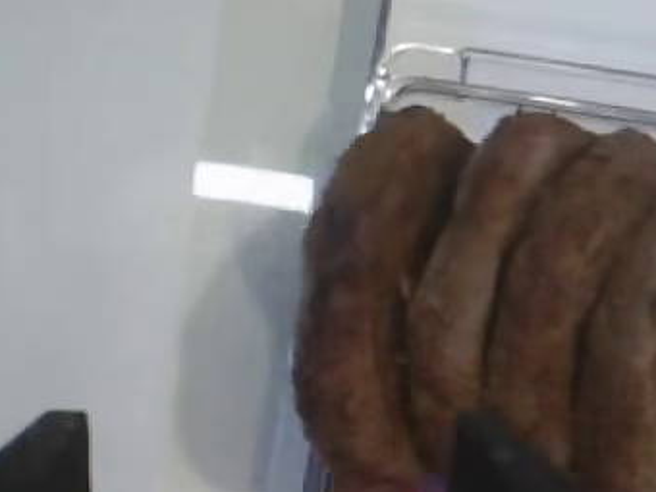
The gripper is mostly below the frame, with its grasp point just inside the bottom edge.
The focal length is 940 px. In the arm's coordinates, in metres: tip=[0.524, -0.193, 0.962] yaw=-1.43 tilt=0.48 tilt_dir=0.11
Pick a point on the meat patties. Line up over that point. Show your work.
Meat patties: pixel (543, 328)
Where the gripper would land: (262, 432)
Gap right in the picture: about 0.056 m
Gap up in the picture: about 0.024 m
Picture right, in the arm's axes = (cos(yaw), sin(yaw)) = (cos(-1.43), sin(-1.43)) = (0.140, -0.990)
Picture up, in the arm's axes = (-sin(yaw), cos(yaw)) = (0.990, 0.140)
Move = gap right * picture right + gap up * picture up = 0.056 * (0.140, -0.990) + 0.024 * (0.990, 0.140) = (0.032, -0.052) m
New position = tip + move = (0.524, -0.193) + (0.032, -0.052) = (0.556, -0.245) m
Length of the move = sqrt(0.032^2 + (-0.052)^2) = 0.061 m
Lined up to begin with (within 0.02 m)? 0.061 >= 0.02, so no
